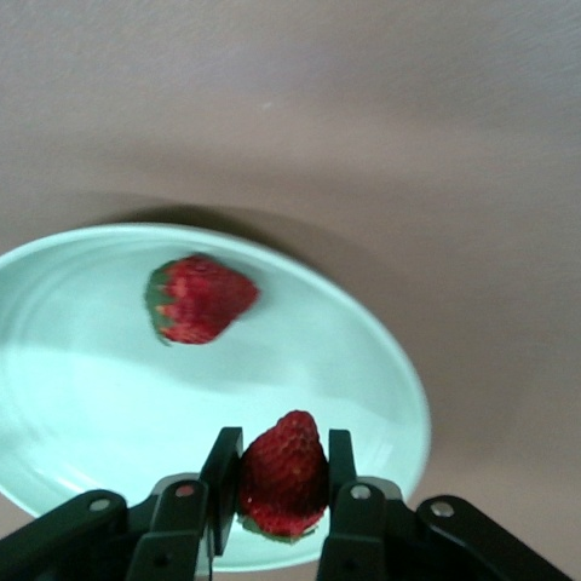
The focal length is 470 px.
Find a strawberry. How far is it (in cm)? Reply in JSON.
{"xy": [282, 476], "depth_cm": 13.3}
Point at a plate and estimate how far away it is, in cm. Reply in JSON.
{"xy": [57, 418], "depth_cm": 21.6}
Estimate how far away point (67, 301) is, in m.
0.18
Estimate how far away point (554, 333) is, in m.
0.19
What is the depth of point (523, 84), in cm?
14.0
